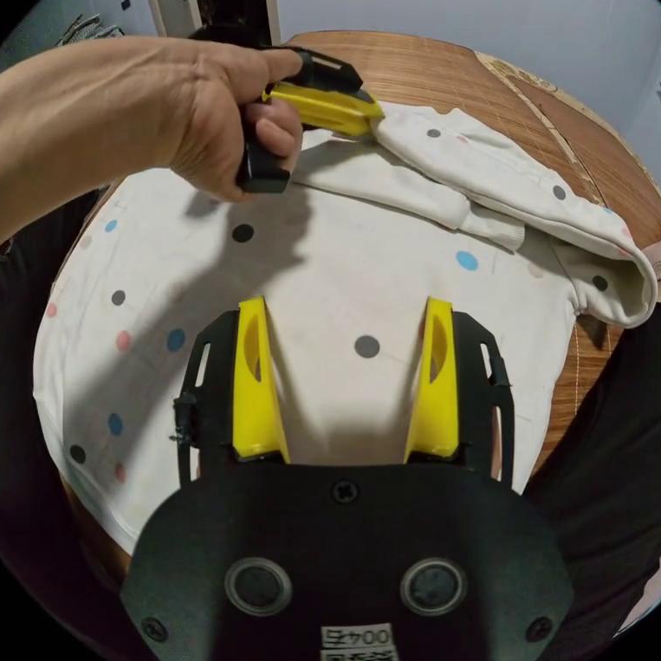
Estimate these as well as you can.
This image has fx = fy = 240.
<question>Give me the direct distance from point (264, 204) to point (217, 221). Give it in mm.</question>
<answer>63 mm</answer>
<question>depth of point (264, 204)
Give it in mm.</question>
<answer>267 mm</answer>
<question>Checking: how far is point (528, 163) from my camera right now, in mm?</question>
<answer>264 mm</answer>
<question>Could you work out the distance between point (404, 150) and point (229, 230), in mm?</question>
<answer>248 mm</answer>
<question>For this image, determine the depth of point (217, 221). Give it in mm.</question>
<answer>262 mm</answer>
